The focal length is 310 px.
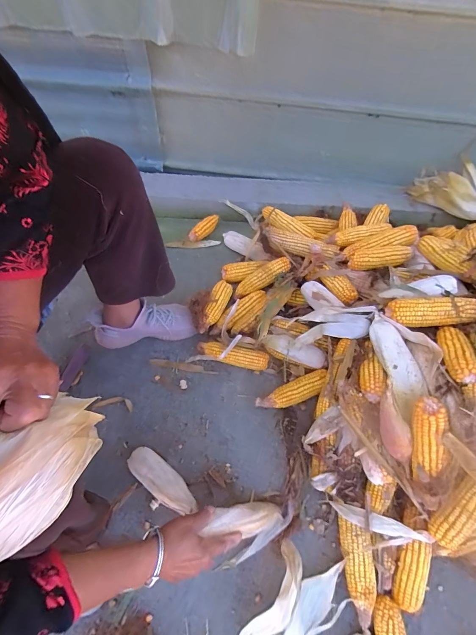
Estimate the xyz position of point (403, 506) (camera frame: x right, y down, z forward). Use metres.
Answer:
(0.301, 0.344, 0.567)

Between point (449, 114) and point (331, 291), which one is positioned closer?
point (331, 291)

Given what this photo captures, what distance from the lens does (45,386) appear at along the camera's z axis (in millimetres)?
306

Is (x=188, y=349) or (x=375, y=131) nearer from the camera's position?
(x=188, y=349)

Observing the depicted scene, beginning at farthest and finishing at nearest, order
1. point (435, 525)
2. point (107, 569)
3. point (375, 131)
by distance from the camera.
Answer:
point (375, 131) > point (435, 525) > point (107, 569)

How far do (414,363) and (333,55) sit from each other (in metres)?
0.771

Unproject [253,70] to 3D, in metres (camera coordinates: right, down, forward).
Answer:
(0.042, -0.664, 0.840)

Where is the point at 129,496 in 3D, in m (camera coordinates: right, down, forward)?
(-0.211, 0.349, 0.608)

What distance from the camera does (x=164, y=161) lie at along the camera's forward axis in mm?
1004

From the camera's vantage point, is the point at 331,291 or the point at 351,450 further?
the point at 331,291

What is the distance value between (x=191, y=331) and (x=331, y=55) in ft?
2.526

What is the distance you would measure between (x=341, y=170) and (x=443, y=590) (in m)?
1.069

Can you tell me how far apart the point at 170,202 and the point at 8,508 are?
0.880 m

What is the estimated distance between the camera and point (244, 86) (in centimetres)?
84.2

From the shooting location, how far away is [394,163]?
3.202 feet

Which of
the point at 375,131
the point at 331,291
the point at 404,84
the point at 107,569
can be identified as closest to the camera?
the point at 107,569

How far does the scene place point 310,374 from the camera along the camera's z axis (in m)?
0.705

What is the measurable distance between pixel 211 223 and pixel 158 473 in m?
0.665

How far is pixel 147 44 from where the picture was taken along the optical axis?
808 millimetres

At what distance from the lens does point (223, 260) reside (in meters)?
0.895

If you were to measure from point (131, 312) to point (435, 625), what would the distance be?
80.1 cm

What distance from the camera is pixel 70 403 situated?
1.093 feet

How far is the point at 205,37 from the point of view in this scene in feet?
2.549
